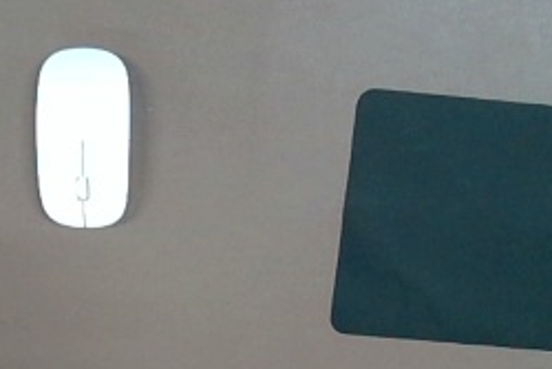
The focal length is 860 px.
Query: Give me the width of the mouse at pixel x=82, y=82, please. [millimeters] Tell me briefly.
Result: I'd say 59mm.
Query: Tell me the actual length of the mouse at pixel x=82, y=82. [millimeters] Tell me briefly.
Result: It comes to about 113mm.
